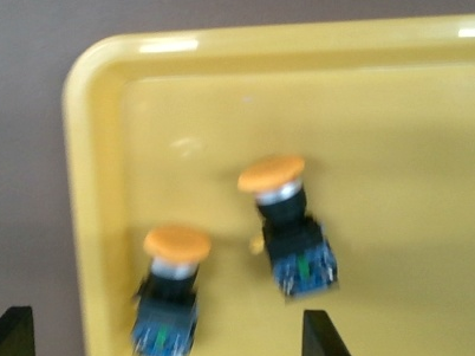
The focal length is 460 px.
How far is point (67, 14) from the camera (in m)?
0.28
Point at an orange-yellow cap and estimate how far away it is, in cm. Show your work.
Location: (177, 245)
Edge pixels: (144, 244), (209, 244)
Size in the image = 209 − 144 = 65 px
True size ≈ 3.9 cm
Depth = focal length × true size ÷ size in the image = 460 × 3.9 ÷ 65 = 27.6 cm
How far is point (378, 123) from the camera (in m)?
0.27
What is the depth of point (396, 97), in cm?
26.6
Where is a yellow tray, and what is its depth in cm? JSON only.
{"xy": [431, 127], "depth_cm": 26.6}
